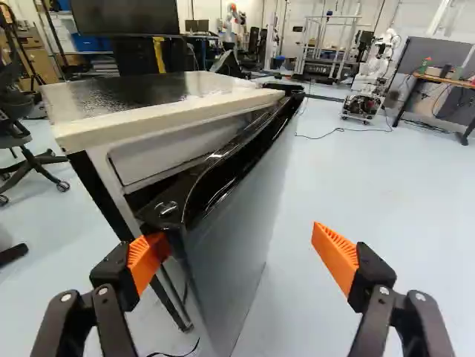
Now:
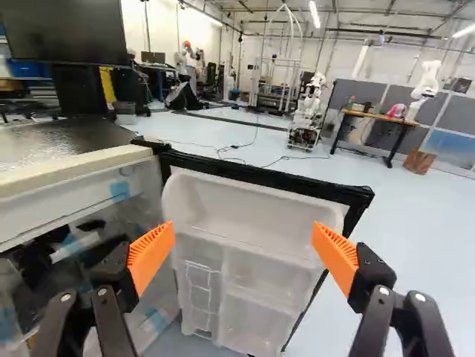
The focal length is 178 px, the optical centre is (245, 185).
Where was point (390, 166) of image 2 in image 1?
[465, 143]
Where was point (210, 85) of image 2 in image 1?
[251, 52]
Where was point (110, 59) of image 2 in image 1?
[163, 29]
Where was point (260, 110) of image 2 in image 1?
[307, 78]
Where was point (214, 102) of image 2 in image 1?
[256, 71]
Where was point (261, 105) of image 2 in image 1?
[308, 73]
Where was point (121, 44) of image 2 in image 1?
[173, 11]
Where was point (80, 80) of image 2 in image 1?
[137, 52]
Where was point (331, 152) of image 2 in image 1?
[394, 125]
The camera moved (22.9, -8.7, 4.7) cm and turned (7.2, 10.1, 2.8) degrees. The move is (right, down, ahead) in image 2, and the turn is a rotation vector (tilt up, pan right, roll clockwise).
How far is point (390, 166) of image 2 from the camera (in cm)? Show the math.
In image 1: (465, 143)
Lens distortion: too large to triangulate
Depth by eye ≈ 300.9 cm
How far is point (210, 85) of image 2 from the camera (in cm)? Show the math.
In image 1: (251, 52)
Lens distortion: small
Without the rotation = (251, 52) rotated by (-7.2, -10.1, -2.8) degrees = (215, 83)
Disparity in x = 215 − 210 = 5 px, too small to triangulate
Depth by eye ≈ 813.2 cm
